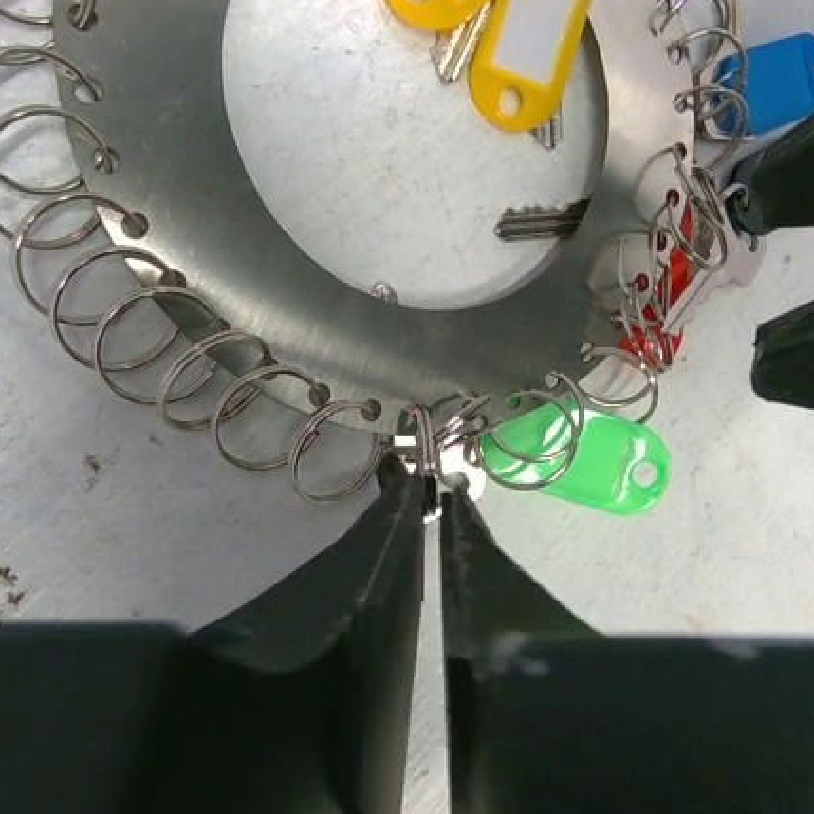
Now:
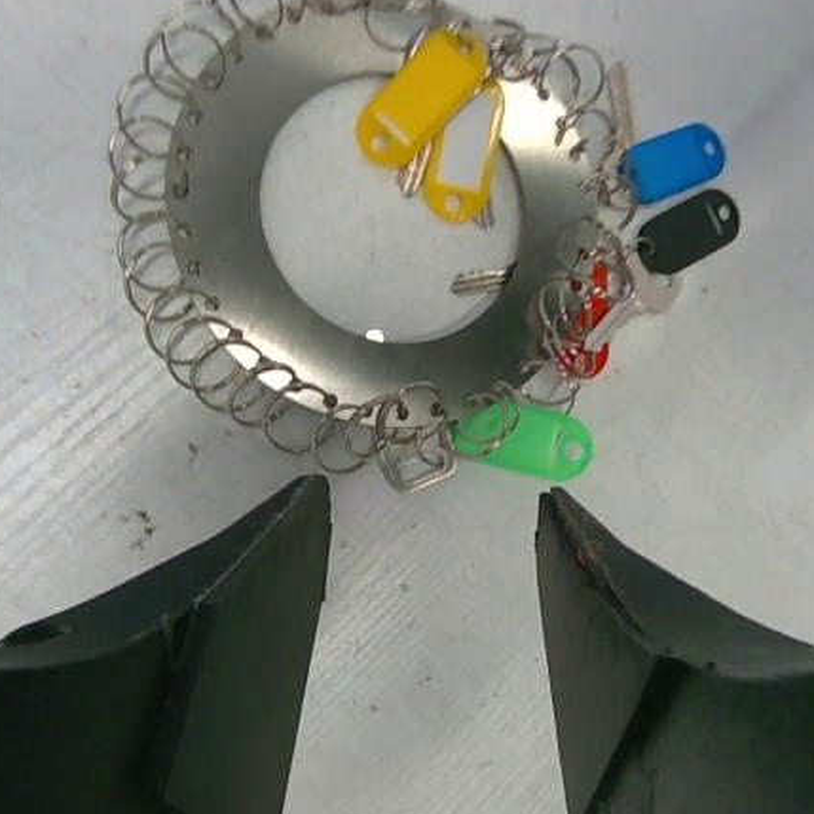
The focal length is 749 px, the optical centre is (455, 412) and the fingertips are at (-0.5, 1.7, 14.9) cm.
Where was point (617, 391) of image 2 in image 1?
[681, 386]
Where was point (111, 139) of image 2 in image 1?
out of view
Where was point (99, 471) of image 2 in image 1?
out of view
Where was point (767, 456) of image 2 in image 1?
out of view
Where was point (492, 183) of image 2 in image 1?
[567, 78]
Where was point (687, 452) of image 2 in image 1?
[746, 464]
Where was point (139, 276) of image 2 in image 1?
[0, 164]
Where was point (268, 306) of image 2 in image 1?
[228, 236]
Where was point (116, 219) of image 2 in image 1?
out of view
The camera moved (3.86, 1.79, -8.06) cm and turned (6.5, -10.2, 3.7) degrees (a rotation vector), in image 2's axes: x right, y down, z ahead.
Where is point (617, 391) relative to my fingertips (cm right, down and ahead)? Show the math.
Match in image 1: (681, 386)
Lens distortion: small
Without the rotation = (681, 386) rotated by (-6.5, 10.2, -3.7) degrees = (837, 452)
Parallax in x = 837 - 617 = 220 px
Pixels from centre = 837 - 455 = 382 px
Depth = (focal length * move right - pixels from centre * move ahead) / parallax = (749 * 3.86 - 382 * (-8.06)) / 220 = (2891.14 - (-3078.92)) / 220 = 5970.06 / 220 = 27.1 cm
Right of the camera = (x - centre x) * depth / focal length = (617 - 455) * 27.1 / 749 = 5.9 cm
Down from the camera = (y - centre y) * depth / focal length = (391 - 412) * 27.1 / 749 = -0.8 cm
Offset = (right, down, depth) - fingertips = (5.9, -0.8, 27.1) - (-0.5, 1.7, 14.9) = (6.4, -2.5, 12.2) cm
Between the fingers? no
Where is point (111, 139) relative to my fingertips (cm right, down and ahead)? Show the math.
Match in image 1: out of view, so can't triangulate
Depth ~ 21.5 cm
Right of the camera = (x - centre x) * depth / focal length = (111 - 455) * 21.5 / 749 = -9.9 cm
Down from the camera = (y - centre y) * depth / focal length = (139 - 412) * 21.5 / 749 = -7.8 cm
Offset = (right, down, depth) - fingertips = (-9.9, -7.8, 21.5) - (-0.5, 1.7, 14.9) = (-9.4, -9.5, 6.6) cm
Between the fingers? no
